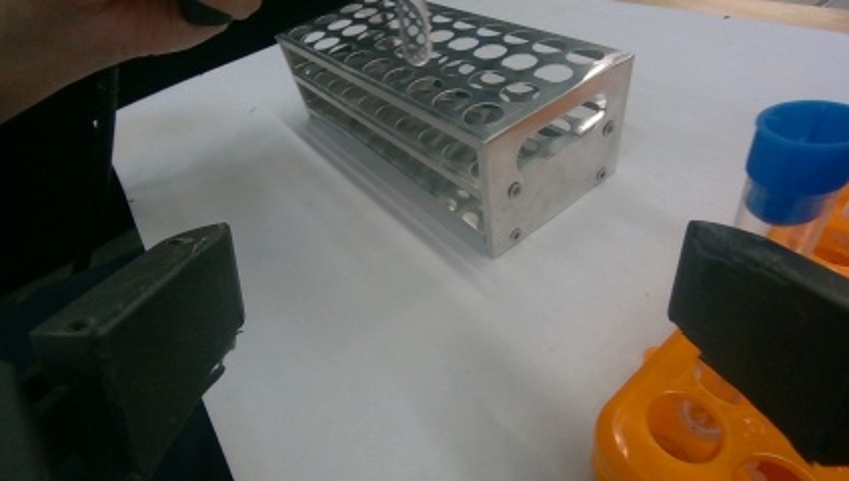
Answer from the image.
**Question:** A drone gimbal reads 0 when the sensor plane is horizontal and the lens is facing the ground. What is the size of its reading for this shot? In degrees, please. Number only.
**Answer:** 45

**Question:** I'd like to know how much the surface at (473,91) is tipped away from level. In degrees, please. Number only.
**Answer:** 2

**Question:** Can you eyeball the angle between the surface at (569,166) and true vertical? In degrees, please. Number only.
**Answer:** 1

